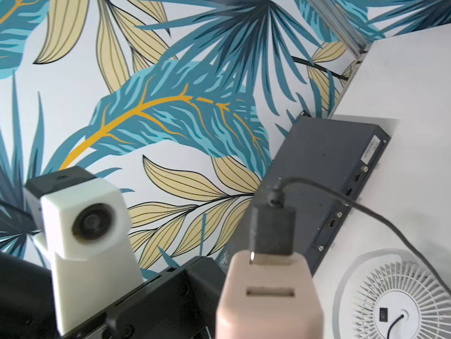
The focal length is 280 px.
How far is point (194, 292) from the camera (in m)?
0.195
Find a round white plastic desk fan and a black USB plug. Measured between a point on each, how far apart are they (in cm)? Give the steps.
Round white plastic desk fan: at (397, 317), depth ≈ 32.6 cm
Black USB plug: at (272, 230), depth ≈ 8.7 cm
Gap across the image ≈ 19.6 cm
Depth gap = 32.6 - 8.7 = 23.9 cm
Distance = √(gap across the image² + depth gap²) = √(19.6² + 23.9²) = 30.9 cm
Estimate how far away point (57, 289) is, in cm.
14.9
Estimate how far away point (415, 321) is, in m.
0.315
